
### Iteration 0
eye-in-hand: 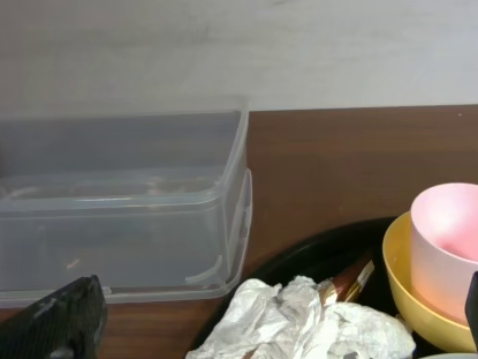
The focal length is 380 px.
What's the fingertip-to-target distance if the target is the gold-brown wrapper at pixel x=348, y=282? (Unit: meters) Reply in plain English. My estimate: 0.187 meters.

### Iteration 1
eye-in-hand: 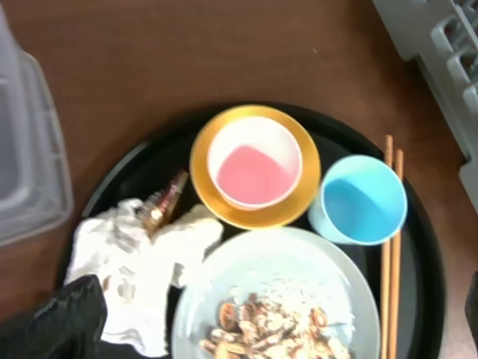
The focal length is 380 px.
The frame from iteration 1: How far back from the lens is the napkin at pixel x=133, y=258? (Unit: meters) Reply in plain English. About 0.311 meters.
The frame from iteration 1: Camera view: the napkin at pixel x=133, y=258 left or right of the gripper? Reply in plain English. Left, I think.
